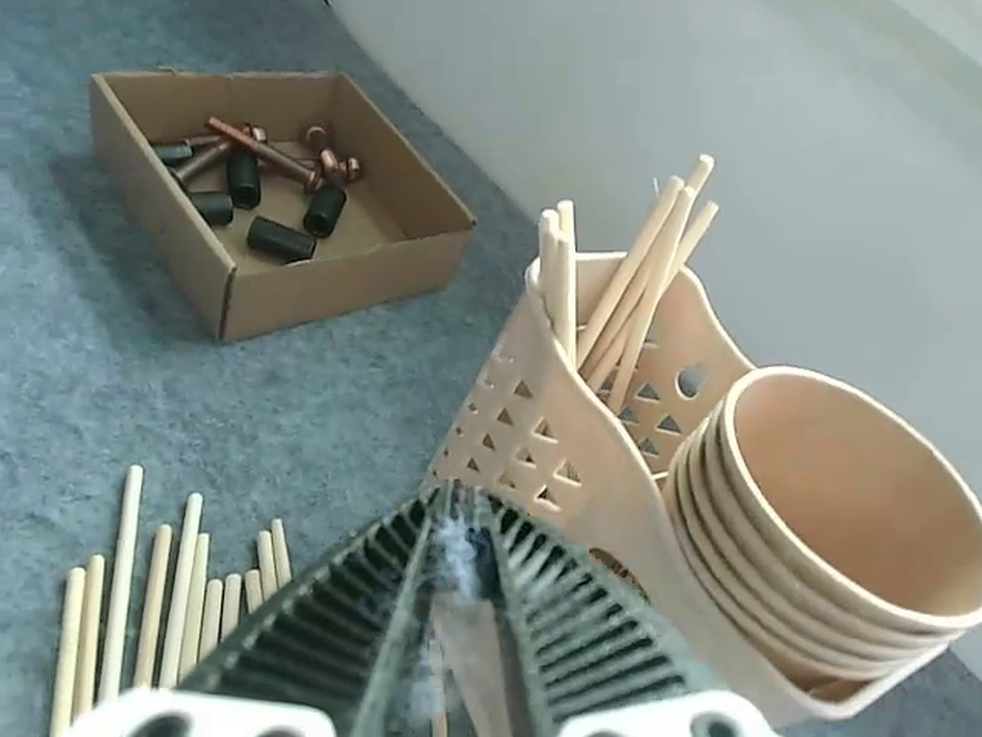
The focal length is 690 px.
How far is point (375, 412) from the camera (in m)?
0.35
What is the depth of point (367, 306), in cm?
39.4
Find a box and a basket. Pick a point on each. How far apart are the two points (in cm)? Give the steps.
Box: pixel (355, 269), depth: about 35.6 cm
Basket: pixel (537, 416), depth: about 21.3 cm
Offset in the image plane: about 11.0 cm
Depth offset = 35.6 - 21.3 = 14.3 cm
Straight-line distance = sqrt(offset in the image plane^2 + depth offset^2) = sqrt(11.0^2 + 14.3^2) = 18.0 cm
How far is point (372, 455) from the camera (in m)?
0.33
